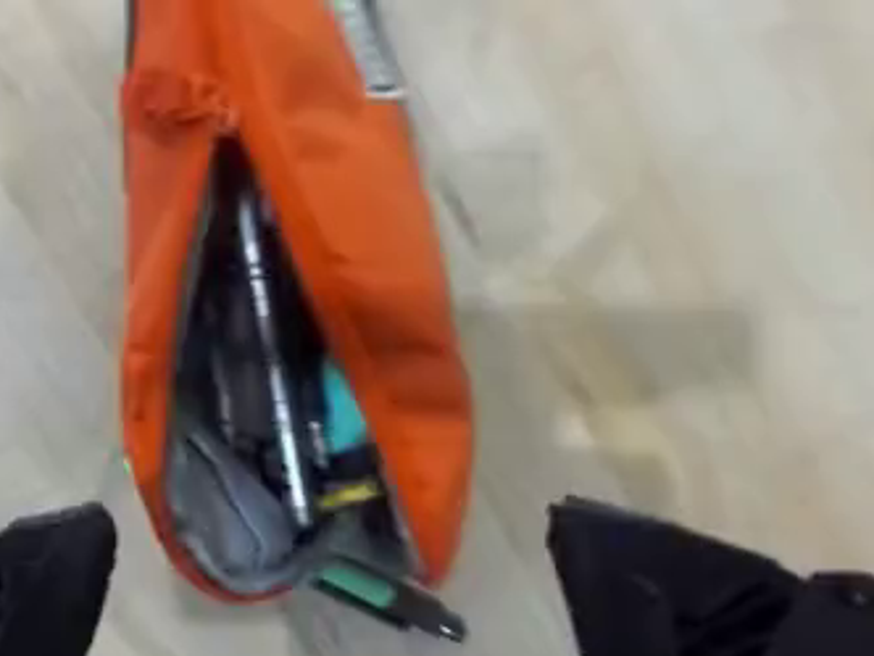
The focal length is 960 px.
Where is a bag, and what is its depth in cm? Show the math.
Location: (269, 143)
Endpoints: (127, 300), (448, 300)
Size in the image = 448 - 127 = 321 px
Physical size ~ 9.1 cm
Distance from the camera = focal length * physical size / size in the image = 960 * 9.1 / 321 = 27.2 cm
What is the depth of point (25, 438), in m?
0.368
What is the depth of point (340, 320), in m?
0.271
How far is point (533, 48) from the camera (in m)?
0.336
